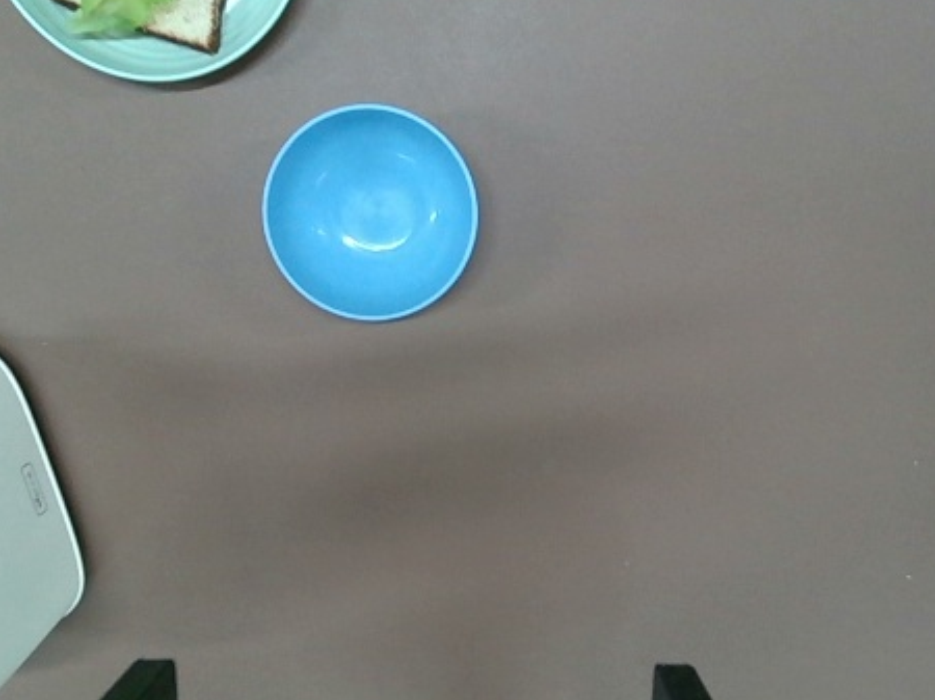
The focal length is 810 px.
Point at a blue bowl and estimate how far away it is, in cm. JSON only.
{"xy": [368, 192], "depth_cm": 54.4}
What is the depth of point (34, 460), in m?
0.57
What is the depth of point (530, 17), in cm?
52.5
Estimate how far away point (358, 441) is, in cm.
60.2
